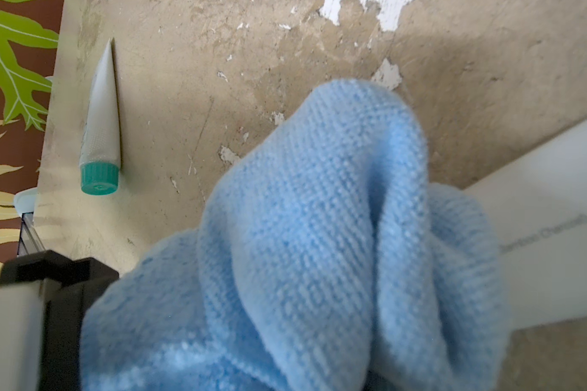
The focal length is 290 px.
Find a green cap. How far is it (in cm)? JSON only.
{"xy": [98, 173], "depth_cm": 25.5}
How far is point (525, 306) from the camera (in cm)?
9.3
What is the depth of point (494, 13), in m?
0.103
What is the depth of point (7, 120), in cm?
46.6
